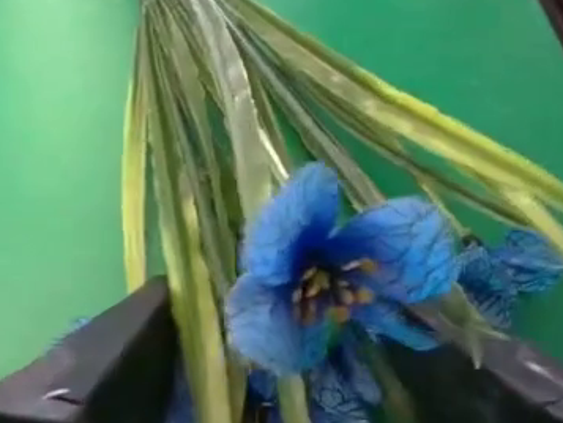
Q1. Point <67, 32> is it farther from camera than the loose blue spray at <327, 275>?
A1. yes

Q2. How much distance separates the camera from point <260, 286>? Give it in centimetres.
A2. 7.8 centimeters

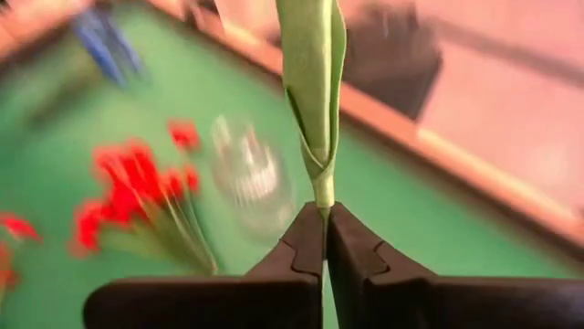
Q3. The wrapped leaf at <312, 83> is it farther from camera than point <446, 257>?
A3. no

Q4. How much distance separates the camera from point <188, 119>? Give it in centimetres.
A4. 39.2 centimeters

